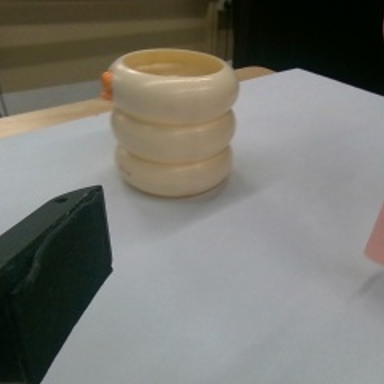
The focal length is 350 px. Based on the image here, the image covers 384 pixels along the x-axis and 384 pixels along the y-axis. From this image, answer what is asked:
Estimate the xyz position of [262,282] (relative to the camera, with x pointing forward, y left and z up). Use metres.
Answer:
(0.225, -0.047, -0.060)

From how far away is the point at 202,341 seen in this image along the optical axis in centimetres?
19.2

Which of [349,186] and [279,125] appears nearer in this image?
[349,186]

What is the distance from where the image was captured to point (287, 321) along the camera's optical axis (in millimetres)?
201

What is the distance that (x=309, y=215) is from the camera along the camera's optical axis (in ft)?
0.924

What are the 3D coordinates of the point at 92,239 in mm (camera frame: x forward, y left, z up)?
(87, 23, -11)

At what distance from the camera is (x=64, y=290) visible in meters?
0.076

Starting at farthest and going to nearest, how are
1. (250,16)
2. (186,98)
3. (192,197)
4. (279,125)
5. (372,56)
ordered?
(250,16)
(372,56)
(279,125)
(192,197)
(186,98)

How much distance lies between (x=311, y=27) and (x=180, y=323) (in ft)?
2.984

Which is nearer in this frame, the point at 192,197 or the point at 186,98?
the point at 186,98

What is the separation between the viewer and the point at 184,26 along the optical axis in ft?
5.439

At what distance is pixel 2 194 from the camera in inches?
12.00

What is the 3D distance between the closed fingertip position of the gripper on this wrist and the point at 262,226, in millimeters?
167

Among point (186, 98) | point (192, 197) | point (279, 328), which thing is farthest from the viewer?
point (192, 197)

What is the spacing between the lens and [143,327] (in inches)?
7.91

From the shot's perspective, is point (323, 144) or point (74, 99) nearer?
point (323, 144)

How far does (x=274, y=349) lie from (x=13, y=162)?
0.933 ft

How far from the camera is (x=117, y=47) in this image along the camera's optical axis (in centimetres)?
155.7

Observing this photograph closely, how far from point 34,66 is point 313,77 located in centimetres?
120.0

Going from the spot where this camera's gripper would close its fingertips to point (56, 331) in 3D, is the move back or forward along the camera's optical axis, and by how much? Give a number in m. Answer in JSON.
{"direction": "back", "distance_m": 0.036}

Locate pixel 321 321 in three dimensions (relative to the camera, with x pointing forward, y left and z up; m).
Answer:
(0.199, -0.077, -0.078)

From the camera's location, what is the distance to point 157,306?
0.212 metres

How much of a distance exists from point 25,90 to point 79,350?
4.846 feet

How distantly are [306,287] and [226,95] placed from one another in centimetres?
15.0

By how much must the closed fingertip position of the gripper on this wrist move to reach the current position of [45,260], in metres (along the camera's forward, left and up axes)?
(-0.039, 0.053, -0.011)

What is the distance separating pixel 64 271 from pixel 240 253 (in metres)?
0.183

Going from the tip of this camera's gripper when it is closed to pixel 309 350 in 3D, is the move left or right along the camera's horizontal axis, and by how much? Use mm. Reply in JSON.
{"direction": "right", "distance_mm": 39}
